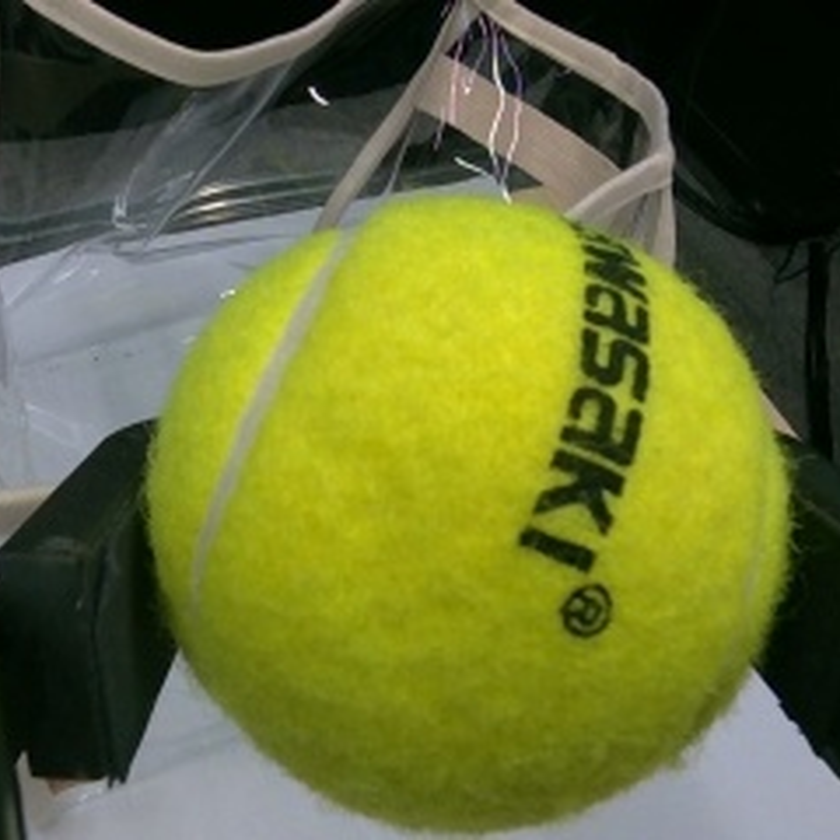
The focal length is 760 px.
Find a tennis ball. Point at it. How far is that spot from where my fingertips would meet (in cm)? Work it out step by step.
Where the fingertips would meet: pixel (439, 477), depth ≈ 11.2 cm
Tennis ball: pixel (467, 488), depth ≈ 6.0 cm
Ahead = object depth - fingertip depth = 6.0 - 11.2 = -5.2 cm
Right of the fingertips ≈ -0.2 cm
Down from the fingertips ≈ -0.3 cm
Total distance = sqrt(ahead^2 + right^2 + down^2) = sqrt((-5.2)^2 + (-0.2)^2 + (-0.3)^2) = 5.2 cm
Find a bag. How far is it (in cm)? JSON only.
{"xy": [99, 253], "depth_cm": 40.2}
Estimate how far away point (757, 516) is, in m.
0.07
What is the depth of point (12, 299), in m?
0.39
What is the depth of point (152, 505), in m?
0.08
